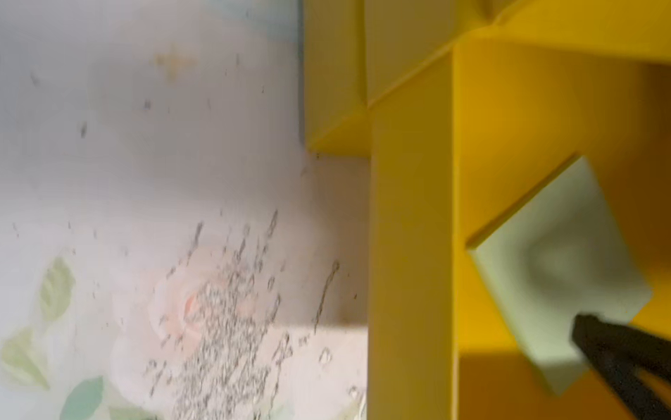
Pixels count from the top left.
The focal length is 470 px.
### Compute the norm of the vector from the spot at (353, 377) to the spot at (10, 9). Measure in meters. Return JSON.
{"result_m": 0.273}

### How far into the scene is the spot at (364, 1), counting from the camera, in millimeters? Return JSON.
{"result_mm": 209}

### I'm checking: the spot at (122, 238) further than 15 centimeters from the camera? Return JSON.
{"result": true}

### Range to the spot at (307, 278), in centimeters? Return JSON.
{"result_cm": 28.0}

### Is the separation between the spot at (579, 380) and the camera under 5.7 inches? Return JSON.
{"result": false}

